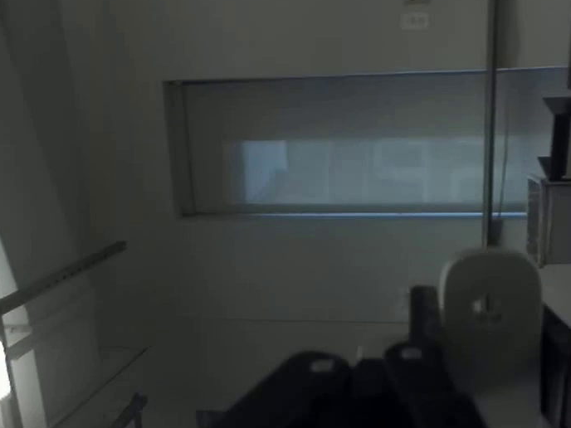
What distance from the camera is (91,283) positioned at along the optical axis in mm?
3794

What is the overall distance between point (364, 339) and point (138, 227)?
5.026 ft

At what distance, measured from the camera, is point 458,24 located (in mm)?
3096

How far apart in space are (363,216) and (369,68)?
0.82 m

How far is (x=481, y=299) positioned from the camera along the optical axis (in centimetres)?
14.9

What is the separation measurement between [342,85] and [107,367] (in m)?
2.16

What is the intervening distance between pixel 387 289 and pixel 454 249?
461 mm

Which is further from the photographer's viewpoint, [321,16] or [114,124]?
[114,124]

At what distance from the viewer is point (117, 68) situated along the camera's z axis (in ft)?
11.74

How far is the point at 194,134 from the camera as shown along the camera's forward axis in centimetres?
367.1

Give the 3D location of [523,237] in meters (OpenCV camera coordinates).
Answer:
(1.345, 0.131, 3.316)

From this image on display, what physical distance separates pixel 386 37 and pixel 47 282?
2.07 meters

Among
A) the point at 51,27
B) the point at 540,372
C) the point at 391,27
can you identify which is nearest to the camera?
the point at 540,372

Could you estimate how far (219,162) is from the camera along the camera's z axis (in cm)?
367.9

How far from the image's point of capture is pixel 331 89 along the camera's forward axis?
340.6cm

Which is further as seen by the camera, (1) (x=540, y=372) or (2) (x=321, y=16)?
(2) (x=321, y=16)

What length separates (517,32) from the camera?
3.04 meters

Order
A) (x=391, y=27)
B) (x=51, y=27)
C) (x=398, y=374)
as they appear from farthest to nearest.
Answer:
(x=51, y=27), (x=391, y=27), (x=398, y=374)

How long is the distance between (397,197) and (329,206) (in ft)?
1.34

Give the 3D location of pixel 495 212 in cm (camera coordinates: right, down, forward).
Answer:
(118.1, -0.9, 332.8)

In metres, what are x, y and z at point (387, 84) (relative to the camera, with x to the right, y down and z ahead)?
(0.558, -0.708, 3.321)

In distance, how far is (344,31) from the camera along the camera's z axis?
3245 mm

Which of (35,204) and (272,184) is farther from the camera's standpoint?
(272,184)
